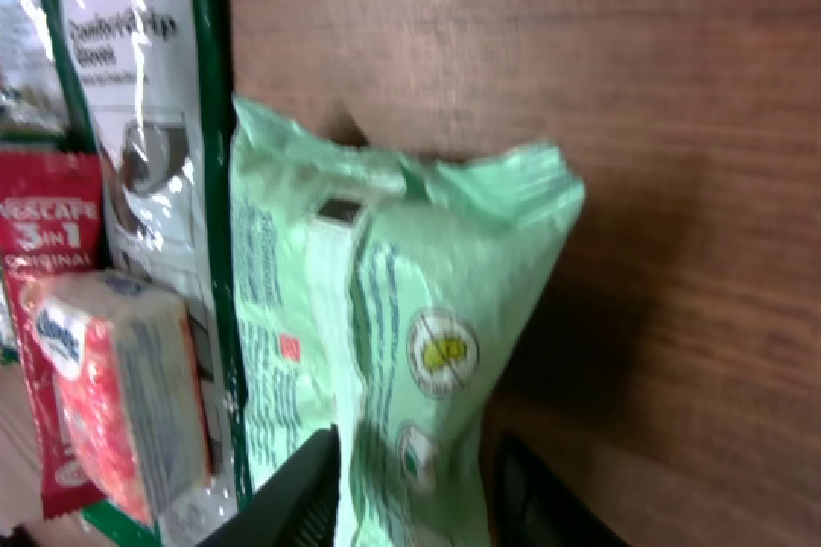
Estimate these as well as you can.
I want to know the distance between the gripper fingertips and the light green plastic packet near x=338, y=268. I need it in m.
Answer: Roughly 0.038 metres.
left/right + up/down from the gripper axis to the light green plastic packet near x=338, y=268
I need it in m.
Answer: Left: 0.014 metres and up: 0.034 metres.
